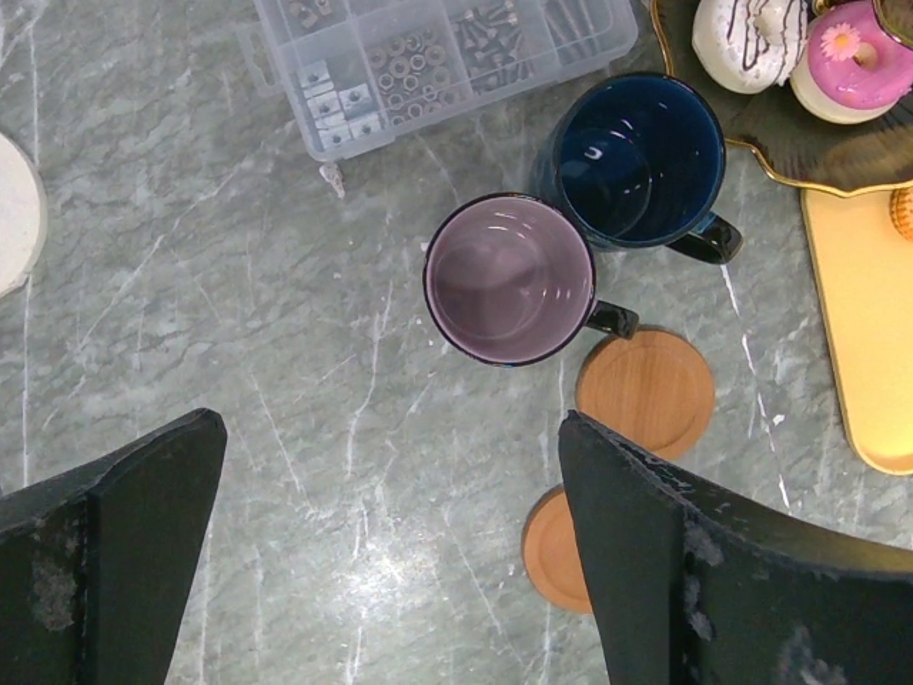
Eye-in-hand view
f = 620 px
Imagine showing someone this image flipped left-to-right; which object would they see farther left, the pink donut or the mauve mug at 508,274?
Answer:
The pink donut.
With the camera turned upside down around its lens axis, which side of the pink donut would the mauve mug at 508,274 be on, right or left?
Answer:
Right.
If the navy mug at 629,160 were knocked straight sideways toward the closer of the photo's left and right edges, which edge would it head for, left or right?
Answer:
Right.
